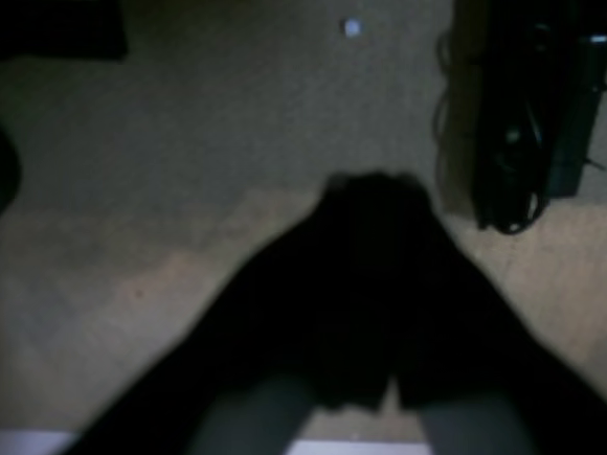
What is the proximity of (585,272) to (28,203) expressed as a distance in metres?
0.792

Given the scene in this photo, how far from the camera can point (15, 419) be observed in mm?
1148

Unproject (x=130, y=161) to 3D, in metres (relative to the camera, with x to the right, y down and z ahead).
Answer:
(-0.216, -0.083, 0.748)

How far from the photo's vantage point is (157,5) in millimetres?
617

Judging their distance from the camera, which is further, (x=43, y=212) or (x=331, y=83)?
(x=43, y=212)

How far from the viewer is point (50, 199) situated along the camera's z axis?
0.804 meters

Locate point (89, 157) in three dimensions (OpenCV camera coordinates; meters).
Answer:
(-0.267, -0.088, 0.752)

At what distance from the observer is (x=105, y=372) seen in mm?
1035

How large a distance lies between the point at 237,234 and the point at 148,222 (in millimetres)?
122

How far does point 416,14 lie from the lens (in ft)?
1.907

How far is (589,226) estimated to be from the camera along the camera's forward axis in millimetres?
748

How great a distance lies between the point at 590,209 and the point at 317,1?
17.63 inches

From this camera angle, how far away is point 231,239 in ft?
2.657

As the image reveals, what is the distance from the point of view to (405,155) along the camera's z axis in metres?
0.689

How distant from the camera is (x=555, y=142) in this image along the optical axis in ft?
1.909

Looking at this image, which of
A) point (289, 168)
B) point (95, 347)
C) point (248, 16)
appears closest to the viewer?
point (248, 16)

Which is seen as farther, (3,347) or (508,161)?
(3,347)

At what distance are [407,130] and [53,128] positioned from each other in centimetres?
43.1

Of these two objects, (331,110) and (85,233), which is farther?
(85,233)

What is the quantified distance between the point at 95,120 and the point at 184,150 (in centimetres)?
10.8

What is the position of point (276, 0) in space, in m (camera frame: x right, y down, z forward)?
(-0.025, -0.232, 0.595)

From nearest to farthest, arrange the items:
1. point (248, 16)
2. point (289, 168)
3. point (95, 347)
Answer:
1. point (248, 16)
2. point (289, 168)
3. point (95, 347)

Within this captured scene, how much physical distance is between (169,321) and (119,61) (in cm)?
43.9
